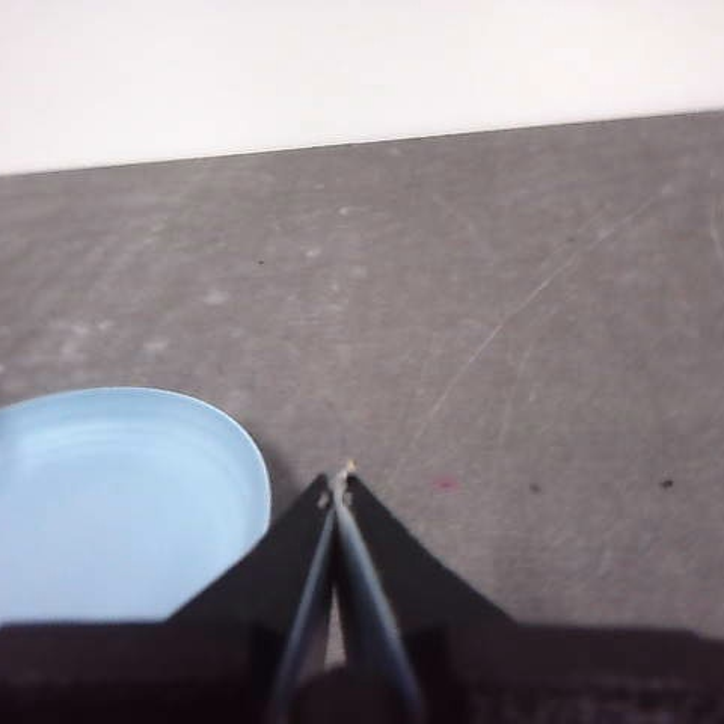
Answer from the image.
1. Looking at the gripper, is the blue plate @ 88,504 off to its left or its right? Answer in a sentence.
Compared with the jaws, the blue plate @ 88,504 is off to the left.
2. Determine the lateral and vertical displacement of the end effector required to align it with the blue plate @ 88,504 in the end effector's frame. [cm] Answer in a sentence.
The gripper should go 11.4 cm to the left and 10.4 cm down.
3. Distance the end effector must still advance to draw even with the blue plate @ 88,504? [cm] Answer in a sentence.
Only counting the approach direction, the blue plate @ 88,504 is forward of the fingertip plane by 15.4 cm.
